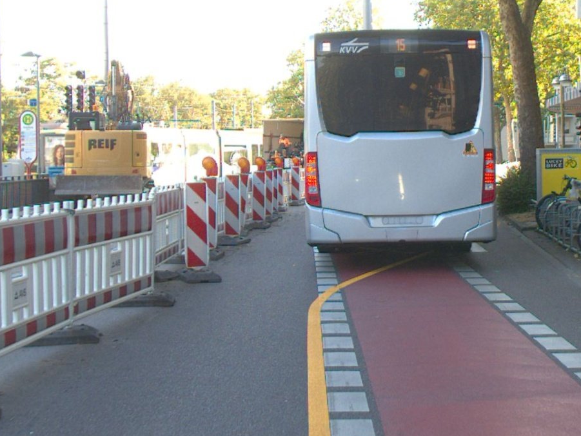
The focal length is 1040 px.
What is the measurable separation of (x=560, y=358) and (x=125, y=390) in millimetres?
3212

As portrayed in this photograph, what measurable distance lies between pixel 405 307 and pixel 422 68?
3.62 metres

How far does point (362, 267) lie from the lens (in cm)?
1412

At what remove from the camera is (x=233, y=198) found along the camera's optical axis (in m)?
18.5

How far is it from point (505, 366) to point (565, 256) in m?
8.02

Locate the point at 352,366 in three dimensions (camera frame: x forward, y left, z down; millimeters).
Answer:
(7636, -455, 1026)

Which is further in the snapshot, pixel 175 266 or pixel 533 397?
pixel 175 266

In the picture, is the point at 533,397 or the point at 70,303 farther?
the point at 70,303

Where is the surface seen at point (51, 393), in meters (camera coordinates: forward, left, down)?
(6.94, 1.53, 1.07)

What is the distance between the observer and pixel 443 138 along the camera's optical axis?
13.0 m

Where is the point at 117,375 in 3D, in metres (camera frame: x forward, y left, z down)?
(7.49, 1.20, 1.04)

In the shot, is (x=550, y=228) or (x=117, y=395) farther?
(x=550, y=228)

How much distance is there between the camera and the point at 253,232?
2216 cm

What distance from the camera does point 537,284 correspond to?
1225 centimetres

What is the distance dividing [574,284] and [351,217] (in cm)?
285

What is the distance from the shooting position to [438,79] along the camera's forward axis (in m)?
12.9

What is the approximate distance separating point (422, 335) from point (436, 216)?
428 cm

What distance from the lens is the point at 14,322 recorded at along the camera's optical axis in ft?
25.2

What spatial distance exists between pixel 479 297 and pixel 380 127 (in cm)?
280

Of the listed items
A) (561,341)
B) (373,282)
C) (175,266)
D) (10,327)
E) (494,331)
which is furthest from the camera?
(175,266)

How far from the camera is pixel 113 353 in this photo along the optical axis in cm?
834

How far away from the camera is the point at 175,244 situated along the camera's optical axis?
14977 millimetres

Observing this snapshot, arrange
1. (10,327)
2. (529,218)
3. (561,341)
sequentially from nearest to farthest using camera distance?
(10,327), (561,341), (529,218)
